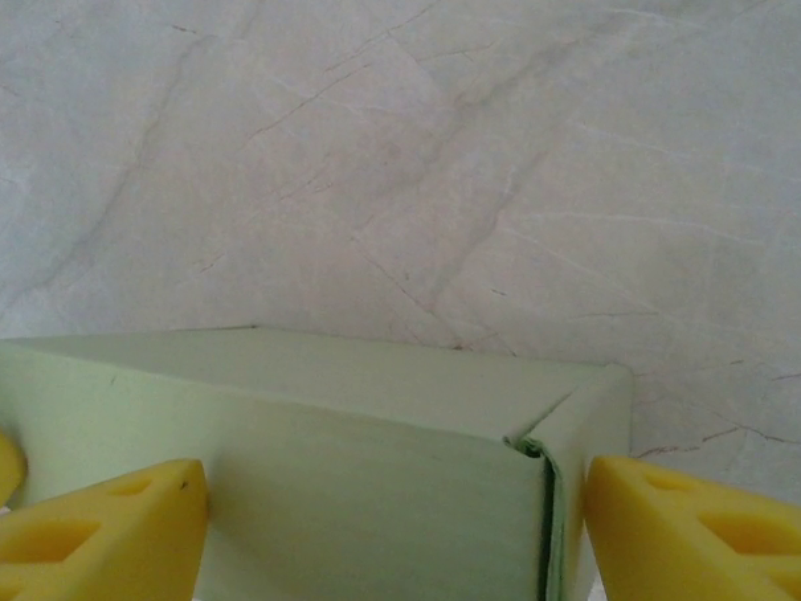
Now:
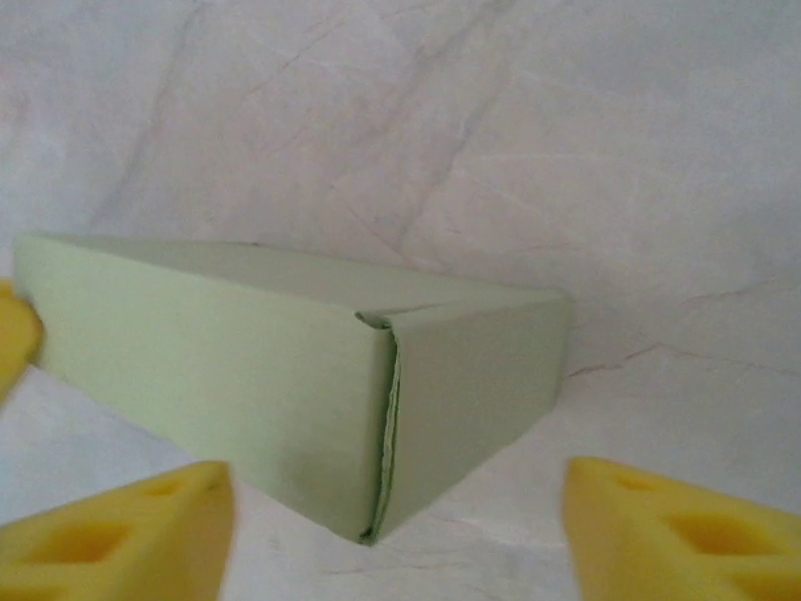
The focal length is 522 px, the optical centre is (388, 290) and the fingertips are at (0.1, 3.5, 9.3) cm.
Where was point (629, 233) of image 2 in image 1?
[705, 302]
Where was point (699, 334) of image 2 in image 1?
[790, 416]
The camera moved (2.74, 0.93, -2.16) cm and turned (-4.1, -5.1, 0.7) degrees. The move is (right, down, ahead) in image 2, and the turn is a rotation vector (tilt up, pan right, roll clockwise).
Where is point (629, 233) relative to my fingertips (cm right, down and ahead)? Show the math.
Same point in image 1: (705, 302)
Lens distortion: small
With the camera's turn undone = (705, 302) rotated by (4.1, 5.1, -0.7) degrees = (773, 260)
Disparity in x = 773 - 629 = 144 px
Pixels from centre = 773 - 388 = 385 px
Depth = (focal length * move right - pixels from centre * move ahead) / disparity = (522 * 2.74 - 385 * (-2.16)) / 144 = (1430.28 - (-831.6)) / 144 = 2261.88 / 144 = 15.7 cm
Right of the camera = (x - centre x) * depth / focal length = (629 - 388) * 15.7 / 522 = 7.2 cm
Down from the camera = (y - centre y) * depth / focal length = (233 - 290) * 15.7 / 522 = -1.7 cm
Offset = (right, down, depth) - fingertips = (7.2, -1.7, 15.7) - (0.1, 3.5, 9.3) = (7.1, -5.2, 6.4) cm
Would the fingertips close on that exact spot? no
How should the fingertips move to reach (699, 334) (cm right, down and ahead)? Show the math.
Same point in image 1: (790, 416)
Lens distortion: small
With the camera's turn undone = (790, 416) rotated by (4.1, 5.1, -0.7) degrees = (864, 380)
Disparity in x = 864 - 699 = 165 px
Pixels from centre = 864 - 388 = 476 px
Depth = (focal length * move right - pixels from centre * move ahead) / disparity = (522 * 2.74 - 476 * (-2.16)) / 165 = (1430.28 - (-1028.16)) / 165 = 2458.44 / 165 = 14.9 cm
Right of the camera = (x - centre x) * depth / focal length = (699 - 388) * 14.9 / 522 = 8.9 cm
Down from the camera = (y - centre y) * depth / focal length = (334 - 290) * 14.9 / 522 = 1.3 cm
Offset = (right, down, depth) - fingertips = (8.9, 1.3, 14.9) - (0.1, 3.5, 9.3) = (8.8, -2.2, 5.6) cm
Would the fingertips close on that exact spot? no
